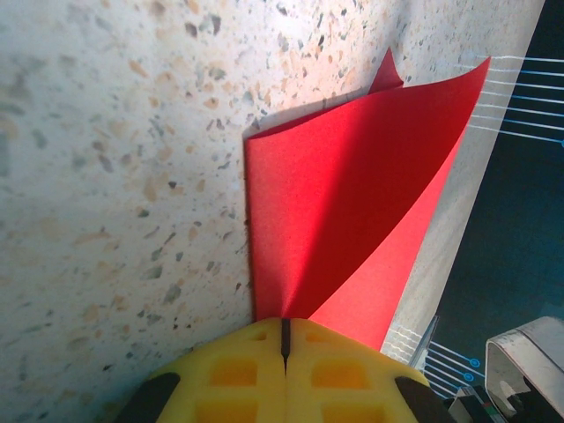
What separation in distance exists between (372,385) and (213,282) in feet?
0.12

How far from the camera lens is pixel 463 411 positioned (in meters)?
0.15

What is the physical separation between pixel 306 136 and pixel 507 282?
0.67 m

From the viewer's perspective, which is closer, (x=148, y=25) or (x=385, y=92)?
(x=148, y=25)

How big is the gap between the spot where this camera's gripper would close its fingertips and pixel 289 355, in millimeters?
25

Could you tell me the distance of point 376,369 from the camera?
6.4 centimetres

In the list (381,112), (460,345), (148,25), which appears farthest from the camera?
(460,345)

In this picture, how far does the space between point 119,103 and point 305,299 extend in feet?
0.23

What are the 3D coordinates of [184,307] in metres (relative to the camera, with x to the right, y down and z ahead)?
(-0.019, 0.019, 0.066)

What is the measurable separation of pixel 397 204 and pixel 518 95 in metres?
0.58

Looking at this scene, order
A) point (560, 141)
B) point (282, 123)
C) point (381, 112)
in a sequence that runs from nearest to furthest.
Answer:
point (282, 123) < point (381, 112) < point (560, 141)

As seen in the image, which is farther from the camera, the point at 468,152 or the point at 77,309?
the point at 468,152

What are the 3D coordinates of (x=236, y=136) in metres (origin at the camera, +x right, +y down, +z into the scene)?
(-0.008, -0.014, 0.062)

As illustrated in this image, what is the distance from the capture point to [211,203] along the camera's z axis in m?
0.06

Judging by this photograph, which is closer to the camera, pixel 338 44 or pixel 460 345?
pixel 338 44

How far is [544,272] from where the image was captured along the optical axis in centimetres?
56.8

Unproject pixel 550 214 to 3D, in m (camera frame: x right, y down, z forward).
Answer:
(0.434, 0.006, 0.548)

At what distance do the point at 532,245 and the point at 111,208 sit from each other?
2.260ft

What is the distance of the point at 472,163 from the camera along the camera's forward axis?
36.2 centimetres

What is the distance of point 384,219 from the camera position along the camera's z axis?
10.1 cm

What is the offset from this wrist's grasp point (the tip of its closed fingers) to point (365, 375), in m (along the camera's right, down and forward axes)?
(0.015, -0.003, -0.028)

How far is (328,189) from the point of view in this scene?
0.300ft

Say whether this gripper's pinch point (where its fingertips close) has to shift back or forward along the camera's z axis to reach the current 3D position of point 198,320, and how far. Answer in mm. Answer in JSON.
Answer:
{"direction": "back", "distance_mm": 23}

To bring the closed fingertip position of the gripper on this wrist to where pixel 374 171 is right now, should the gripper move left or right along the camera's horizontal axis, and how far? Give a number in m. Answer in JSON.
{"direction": "right", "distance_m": 0.026}

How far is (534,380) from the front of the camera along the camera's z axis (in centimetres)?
9.7

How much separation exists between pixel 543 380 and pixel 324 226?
76mm

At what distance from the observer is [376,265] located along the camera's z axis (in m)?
0.13
